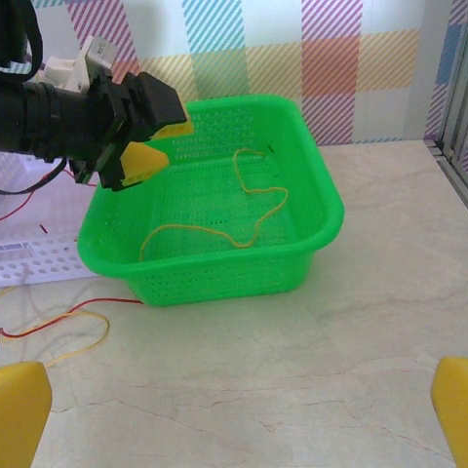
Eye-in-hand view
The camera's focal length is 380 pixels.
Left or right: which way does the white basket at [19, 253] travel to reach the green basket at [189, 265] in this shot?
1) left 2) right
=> 2) right
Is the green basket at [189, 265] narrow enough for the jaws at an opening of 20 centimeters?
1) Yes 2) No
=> 2) No
